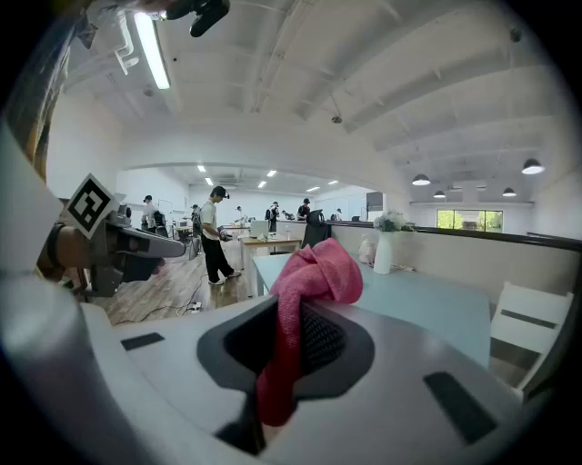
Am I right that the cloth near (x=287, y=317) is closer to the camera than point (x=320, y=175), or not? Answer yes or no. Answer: Yes
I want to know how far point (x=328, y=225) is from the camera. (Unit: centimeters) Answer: Around 139.2 centimeters
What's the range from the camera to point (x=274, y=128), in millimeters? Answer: Around 2703 millimeters
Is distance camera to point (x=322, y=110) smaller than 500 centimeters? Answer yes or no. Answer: Yes
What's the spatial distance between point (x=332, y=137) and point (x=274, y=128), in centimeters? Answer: Around 161.4 centimeters
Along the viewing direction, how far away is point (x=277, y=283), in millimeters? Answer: Around 107 millimeters
